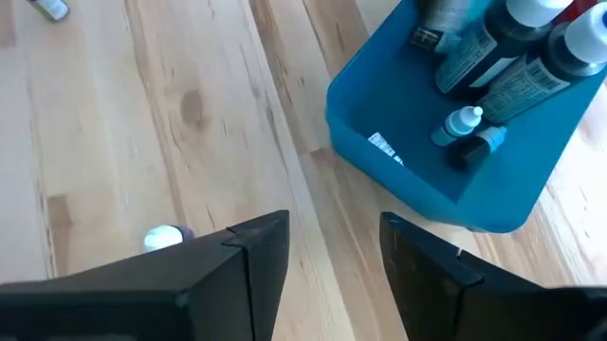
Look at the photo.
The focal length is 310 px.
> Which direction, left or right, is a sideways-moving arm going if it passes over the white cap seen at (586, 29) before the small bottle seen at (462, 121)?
left
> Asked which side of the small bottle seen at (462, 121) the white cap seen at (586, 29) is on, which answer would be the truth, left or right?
right
